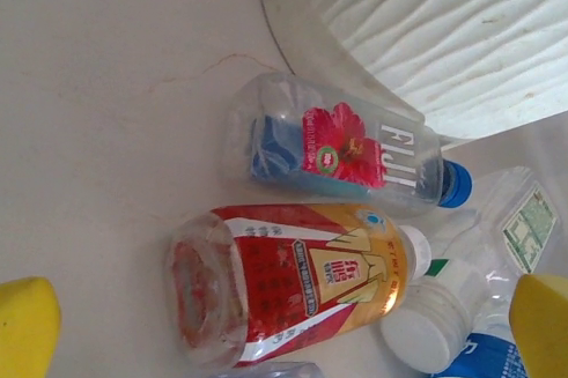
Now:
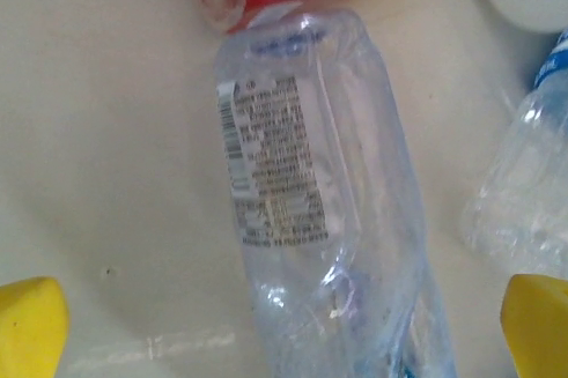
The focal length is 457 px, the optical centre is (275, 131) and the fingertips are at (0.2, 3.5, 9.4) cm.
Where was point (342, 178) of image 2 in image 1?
out of view
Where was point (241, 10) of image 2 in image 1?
[230, 367]
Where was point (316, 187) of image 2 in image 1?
out of view
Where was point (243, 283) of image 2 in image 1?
out of view
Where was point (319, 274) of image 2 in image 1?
out of view
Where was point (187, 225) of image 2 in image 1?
out of view
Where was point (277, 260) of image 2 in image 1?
out of view
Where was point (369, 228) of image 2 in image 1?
out of view
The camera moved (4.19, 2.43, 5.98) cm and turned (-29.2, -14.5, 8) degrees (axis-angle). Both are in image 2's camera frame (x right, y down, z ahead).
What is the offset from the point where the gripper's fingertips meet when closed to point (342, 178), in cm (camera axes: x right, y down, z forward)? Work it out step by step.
In image 1: out of view, so can't triangulate
Depth: about 11.8 cm
Right of the camera = (x - centre x) * depth / focal length = (342 - 275) * 11.8 / 457 = 1.7 cm
Down from the camera = (y - centre y) * depth / focal length = (178 - 131) * 11.8 / 457 = 1.2 cm
Offset = (right, down, depth) - fingertips = (1.7, 1.2, 11.8) - (0.2, 3.5, 9.4) = (1.5, -2.3, 2.4) cm
Is that point where the fingertips would close? no
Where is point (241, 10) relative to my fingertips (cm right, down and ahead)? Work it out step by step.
In image 1: (230, 367)
Lens distortion: small
Without the rotation = (230, 367) rotated by (29.2, 14.5, -8) degrees = (362, 112)
Parallax in x = 362 - 241 = 121 px
Pixels from centre = 362 - 275 = 87 px
Depth = (focal length * move right - pixels from centre * move ahead) / parallax = (457 * 4.19 - 87 * 5.98) / 121 = (1914.83 - 520.26) / 121 = 1394.57 / 121 = 11.5 cm
Right of the camera = (x - centre x) * depth / focal length = (241 - 275) * 11.5 / 457 = -0.9 cm
Down from the camera = (y - centre y) * depth / focal length = (10 - 131) * 11.5 / 457 = -3.0 cm
Offset = (right, down, depth) - fingertips = (-0.9, -3.0, 11.5) - (0.2, 3.5, 9.4) = (-1.1, -6.5, 2.1) cm
Is that point where the fingertips would close? no
